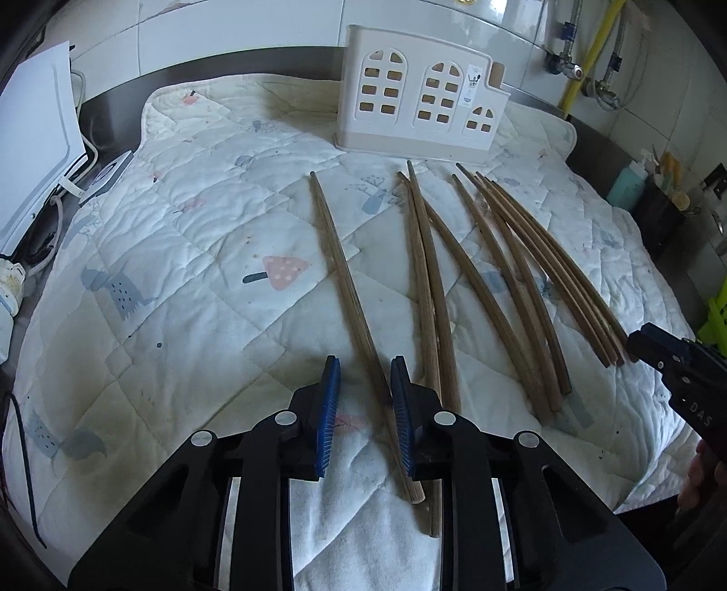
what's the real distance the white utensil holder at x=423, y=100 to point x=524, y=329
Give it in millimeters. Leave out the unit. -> 239
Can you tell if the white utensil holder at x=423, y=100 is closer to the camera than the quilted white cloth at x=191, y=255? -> No.
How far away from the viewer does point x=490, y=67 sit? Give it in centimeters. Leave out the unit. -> 20.3
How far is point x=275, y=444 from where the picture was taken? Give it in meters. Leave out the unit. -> 0.065
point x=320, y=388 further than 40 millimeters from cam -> Yes.
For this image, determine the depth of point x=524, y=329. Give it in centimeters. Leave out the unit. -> 15.6
